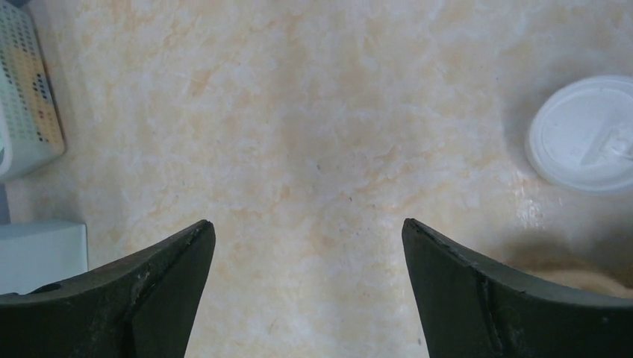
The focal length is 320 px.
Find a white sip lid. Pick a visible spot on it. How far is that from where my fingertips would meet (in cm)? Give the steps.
Where the fingertips would meet: at (308, 225), depth ~ 14.9 cm
White sip lid: at (578, 143), depth ~ 26.6 cm
Ahead = object depth - fingertip depth = 26.6 - 14.9 = 11.7 cm
Right of the fingertips ~ 22.3 cm
Down from the fingertips ~ -5.2 cm
Total distance = sqrt(ahead**2 + right**2 + down**2) = sqrt(11.7**2 + 22.3**2 + (-5.2)**2) = 25.7 cm
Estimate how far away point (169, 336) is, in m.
0.10
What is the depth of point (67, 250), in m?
0.57
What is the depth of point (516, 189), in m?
0.32
